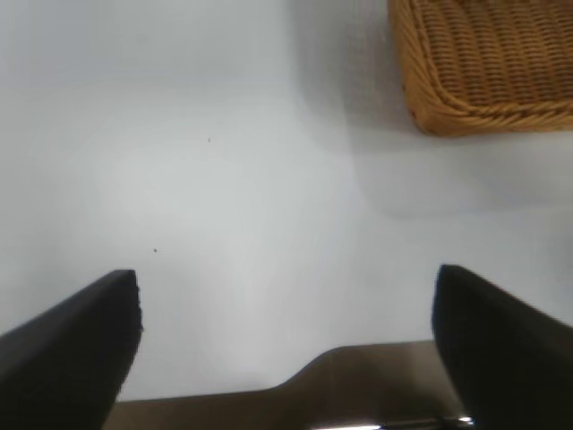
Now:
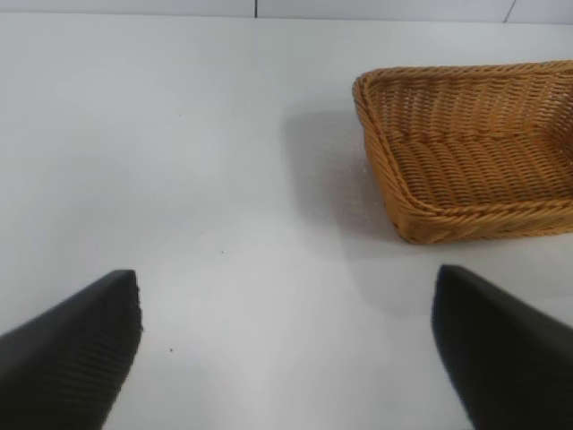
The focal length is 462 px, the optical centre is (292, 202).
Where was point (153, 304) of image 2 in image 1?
[134, 197]
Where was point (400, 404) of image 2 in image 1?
[398, 311]
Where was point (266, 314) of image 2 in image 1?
[260, 213]
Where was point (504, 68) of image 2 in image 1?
out of view
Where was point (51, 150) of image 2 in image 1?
out of view
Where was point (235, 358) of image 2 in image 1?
[226, 260]
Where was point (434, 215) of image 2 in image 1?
[467, 115]
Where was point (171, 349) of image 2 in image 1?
[155, 250]
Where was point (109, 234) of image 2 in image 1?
[77, 110]
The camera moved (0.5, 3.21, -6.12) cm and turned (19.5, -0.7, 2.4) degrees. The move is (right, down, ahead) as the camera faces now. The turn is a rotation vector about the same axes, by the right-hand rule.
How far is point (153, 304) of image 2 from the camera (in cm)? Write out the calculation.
In image 1: (134, 197)
Lens distortion: small
Without the rotation = (134, 197) rotated by (-19.5, 0.7, -2.4) degrees = (135, 367)
Parallax in y = 367 − 304 = 63 px
Pixels from centre = 367 − 202 = 165 px
Depth = (focal length × move down − pixels from centre × move ahead) ÷ parallax = (462 × 3.21 − 165 × (-6.12)) ÷ 63 = (1483.02 − (-1009.8)) ÷ 63 = 2492.82 ÷ 63 = 39.6 cm
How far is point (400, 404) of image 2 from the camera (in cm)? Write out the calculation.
In image 1: (398, 311)
Lens distortion: small
Without the rotation = (398, 311) rotated by (-19.5, 0.7, -2.4) degrees = (430, 494)
Parallax in y = 494 − 404 = 90 px
Pixels from centre = 494 − 202 = 292 px
Depth = (focal length × move down − pixels from centre × move ahead) ÷ parallax = (462 × 3.21 − 292 × (-6.12)) ÷ 90 = (1483.02 − (-1787.04)) ÷ 90 = 3270.06 ÷ 90 = 36.3 cm
